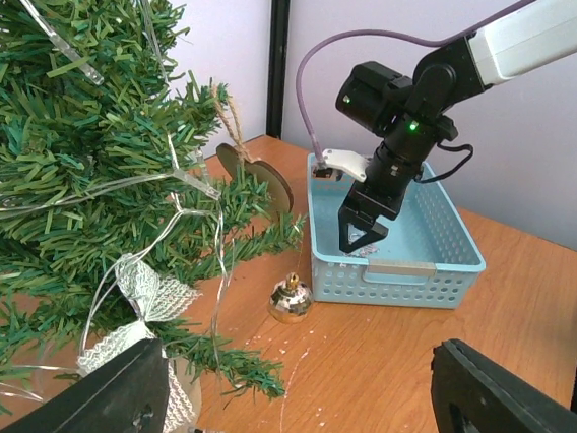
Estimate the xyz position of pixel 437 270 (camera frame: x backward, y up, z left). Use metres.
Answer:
(-0.464, -0.064, -0.176)

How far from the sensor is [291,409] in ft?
1.291

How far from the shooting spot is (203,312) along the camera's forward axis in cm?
49.1

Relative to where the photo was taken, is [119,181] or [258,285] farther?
[258,285]

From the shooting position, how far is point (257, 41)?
2.865 ft

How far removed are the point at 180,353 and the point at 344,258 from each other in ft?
0.809

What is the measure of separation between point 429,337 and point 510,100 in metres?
0.457

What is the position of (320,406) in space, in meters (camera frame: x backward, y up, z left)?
(-0.398, -0.192, -0.032)

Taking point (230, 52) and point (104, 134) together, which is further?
point (230, 52)

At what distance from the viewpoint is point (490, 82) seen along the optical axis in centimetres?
37.3

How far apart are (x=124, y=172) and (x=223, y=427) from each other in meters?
0.282

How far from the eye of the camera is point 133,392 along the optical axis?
0.272ft

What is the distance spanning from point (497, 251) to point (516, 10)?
0.392m

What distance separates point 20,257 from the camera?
217 mm

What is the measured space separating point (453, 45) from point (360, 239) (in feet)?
0.818

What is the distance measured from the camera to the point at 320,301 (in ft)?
1.689

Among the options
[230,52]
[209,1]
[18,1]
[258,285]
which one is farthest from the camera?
[230,52]

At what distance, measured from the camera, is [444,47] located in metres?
0.384

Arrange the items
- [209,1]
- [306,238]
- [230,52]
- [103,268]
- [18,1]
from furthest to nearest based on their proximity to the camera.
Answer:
1. [230,52]
2. [209,1]
3. [306,238]
4. [103,268]
5. [18,1]

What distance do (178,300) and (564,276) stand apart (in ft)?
1.945

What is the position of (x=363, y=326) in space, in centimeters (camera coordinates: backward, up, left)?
(-48.8, -13.6, -9.2)

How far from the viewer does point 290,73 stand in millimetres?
943

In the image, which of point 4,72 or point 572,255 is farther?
point 572,255
